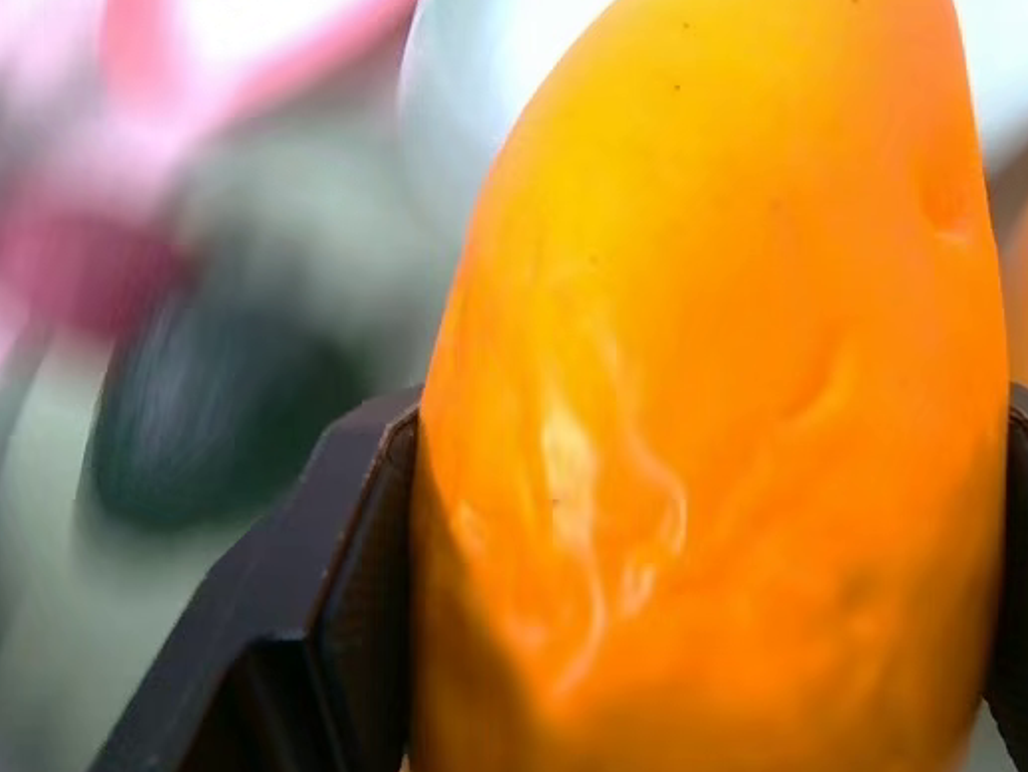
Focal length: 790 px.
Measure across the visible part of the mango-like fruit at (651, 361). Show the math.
Real size ~ 5.5 cm
Endpoints: (434, 361), (1005, 361)
Size in pixels = 1005 - 434 = 571 px
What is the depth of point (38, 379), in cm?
24.6
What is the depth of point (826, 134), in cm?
6.9
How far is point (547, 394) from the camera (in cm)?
6.3
